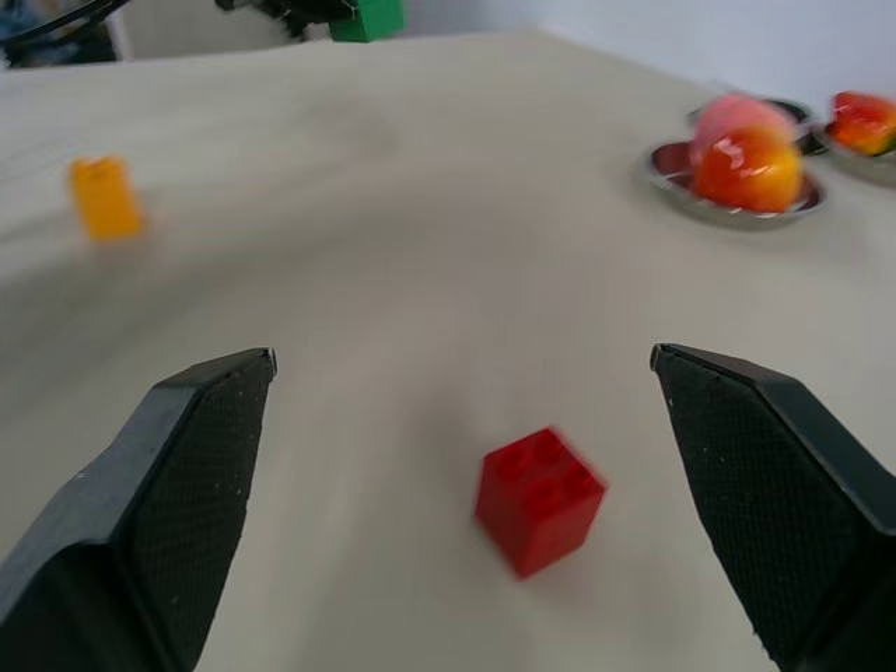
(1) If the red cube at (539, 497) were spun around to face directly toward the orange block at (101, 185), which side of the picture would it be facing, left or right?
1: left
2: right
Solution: 1
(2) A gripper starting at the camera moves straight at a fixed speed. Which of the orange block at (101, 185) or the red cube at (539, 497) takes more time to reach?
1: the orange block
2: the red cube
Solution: 1
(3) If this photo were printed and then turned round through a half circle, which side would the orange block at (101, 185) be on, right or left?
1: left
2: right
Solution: 2
